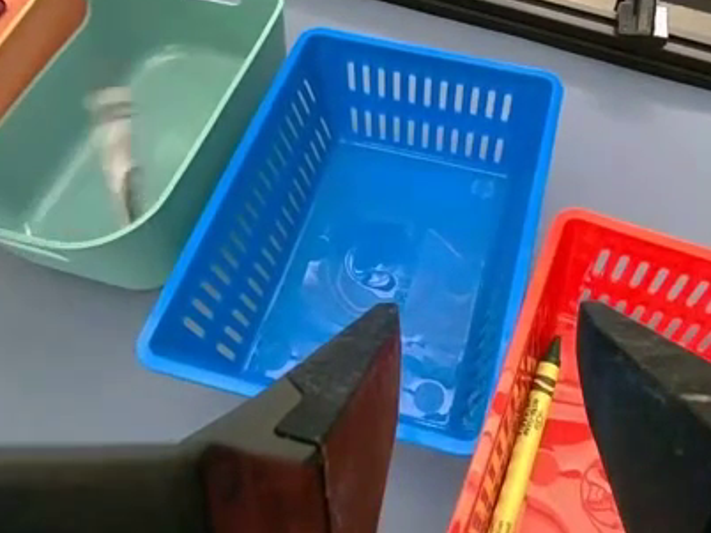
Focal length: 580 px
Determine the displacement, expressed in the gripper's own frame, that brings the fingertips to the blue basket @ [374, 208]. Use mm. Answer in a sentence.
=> The gripper should go 42 mm to the left, 26 mm down and 156 mm forward.
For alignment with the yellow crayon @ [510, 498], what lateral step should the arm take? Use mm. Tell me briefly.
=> Looks like 13 mm to the right.
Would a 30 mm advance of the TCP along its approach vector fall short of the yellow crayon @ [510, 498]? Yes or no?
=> Yes
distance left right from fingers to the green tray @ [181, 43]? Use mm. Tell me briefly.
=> Roughly 148 mm to the left for the green tray.
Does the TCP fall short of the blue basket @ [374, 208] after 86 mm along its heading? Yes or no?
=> Yes
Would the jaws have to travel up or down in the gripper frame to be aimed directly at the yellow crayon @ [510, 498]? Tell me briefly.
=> It's down in the gripper's frame.
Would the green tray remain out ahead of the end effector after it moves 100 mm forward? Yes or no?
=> Yes
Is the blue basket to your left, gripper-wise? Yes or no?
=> Yes
